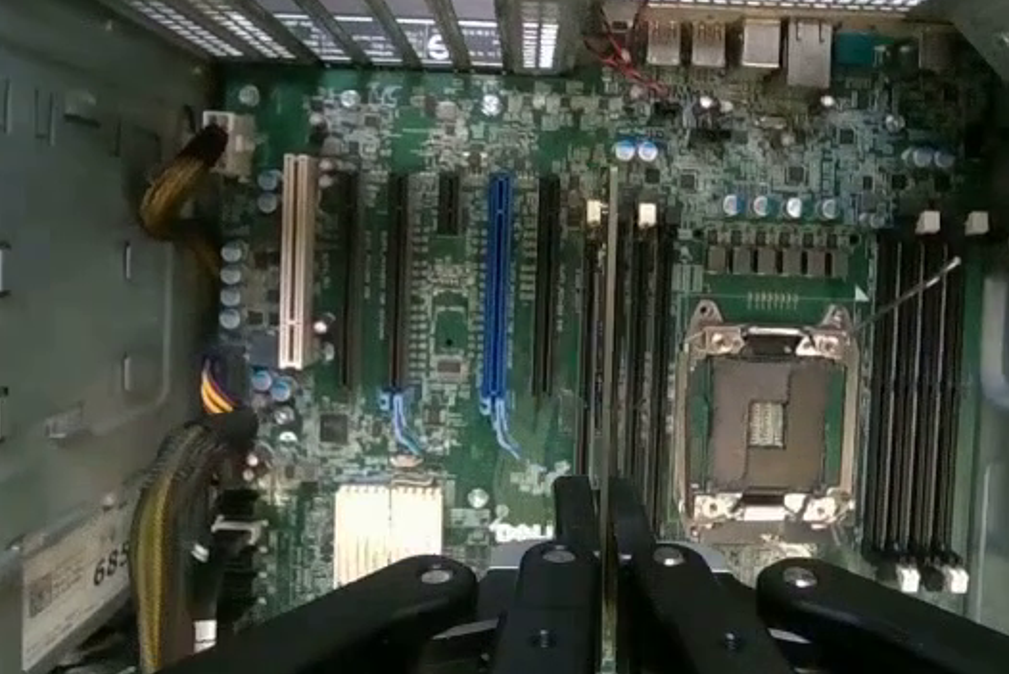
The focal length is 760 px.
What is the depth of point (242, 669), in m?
0.079
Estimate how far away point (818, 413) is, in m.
0.319
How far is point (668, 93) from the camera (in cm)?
31.4
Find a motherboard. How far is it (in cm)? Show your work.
Position in the image: (499, 287)
Edge pixels: (215, 344), (972, 297)
Apparent span = √((972 - 215)² + (344 - 297)²) = 758 px
Physical span ≈ 31.7 cm
Depth = focal length × physical span / apparent span = 760 × 31.7 / 758 = 31.8 cm
